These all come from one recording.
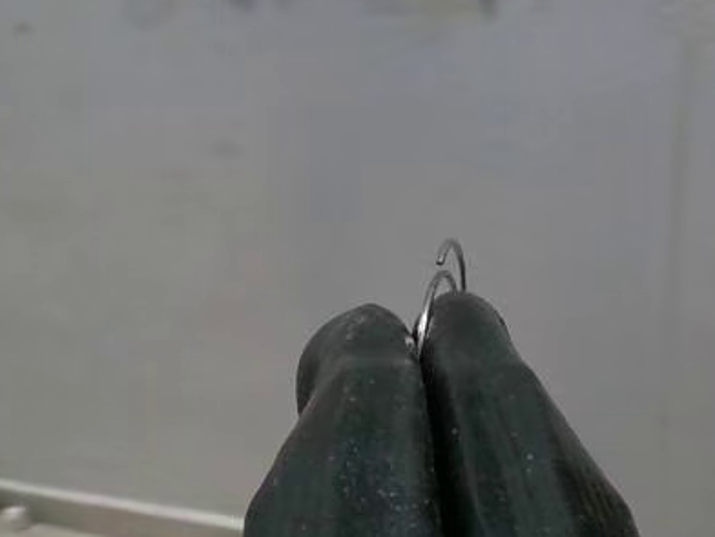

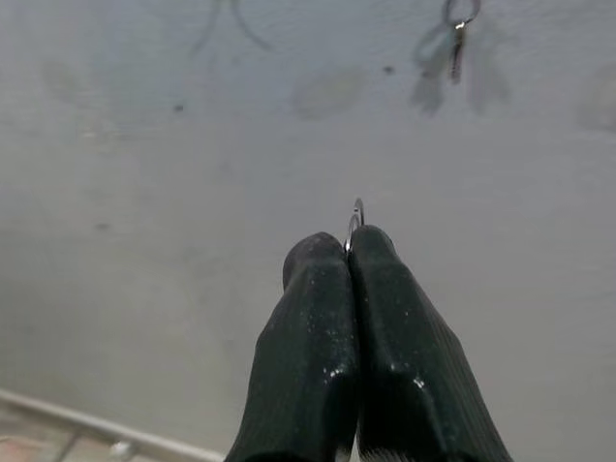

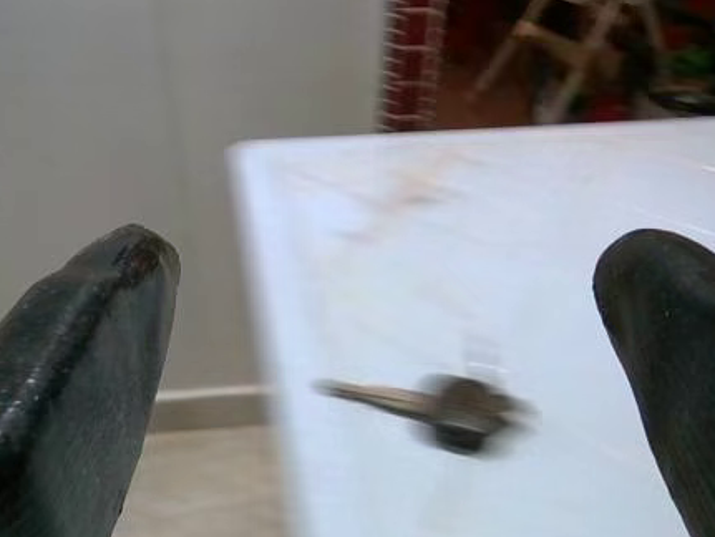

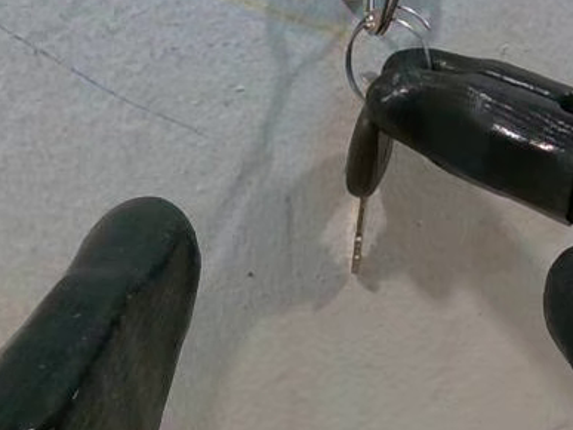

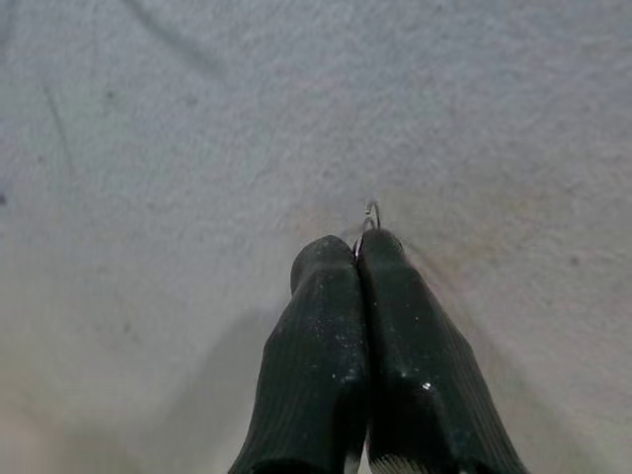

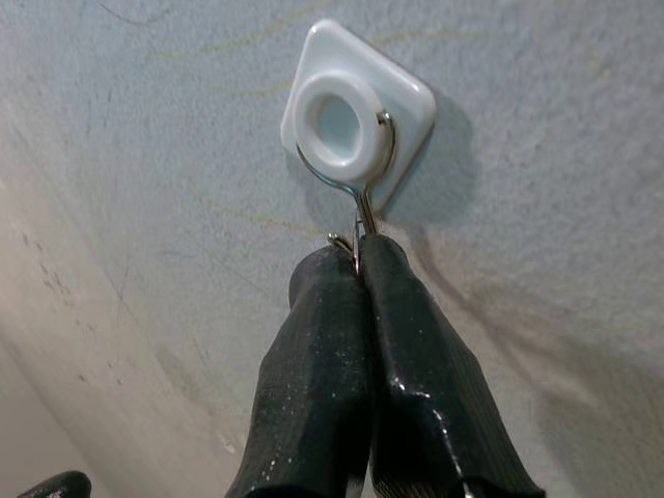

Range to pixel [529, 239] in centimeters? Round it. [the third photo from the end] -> I'd say 27 cm.
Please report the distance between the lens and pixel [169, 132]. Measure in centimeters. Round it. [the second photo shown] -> 46 cm, roughly.
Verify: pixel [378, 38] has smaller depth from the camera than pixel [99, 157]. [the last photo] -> Yes.
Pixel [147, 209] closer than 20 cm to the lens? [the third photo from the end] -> Yes.
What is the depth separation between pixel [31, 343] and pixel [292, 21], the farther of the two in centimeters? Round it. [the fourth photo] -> Depth difference is 13 cm.
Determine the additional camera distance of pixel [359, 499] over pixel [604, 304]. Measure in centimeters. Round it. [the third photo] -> Around 16 cm, I think.
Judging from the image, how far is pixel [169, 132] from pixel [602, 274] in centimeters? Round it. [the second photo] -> That's roughly 49 cm.
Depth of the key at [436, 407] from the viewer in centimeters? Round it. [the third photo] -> Somewhere near 30 cm.
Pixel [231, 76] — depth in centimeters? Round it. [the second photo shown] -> The depth is 41 cm.
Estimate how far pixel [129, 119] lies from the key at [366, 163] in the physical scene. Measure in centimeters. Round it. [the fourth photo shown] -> Looks like 8 cm.
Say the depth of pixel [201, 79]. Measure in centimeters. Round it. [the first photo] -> I'd estimate 81 cm.
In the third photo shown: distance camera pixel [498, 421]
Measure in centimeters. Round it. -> I'd say 30 cm.
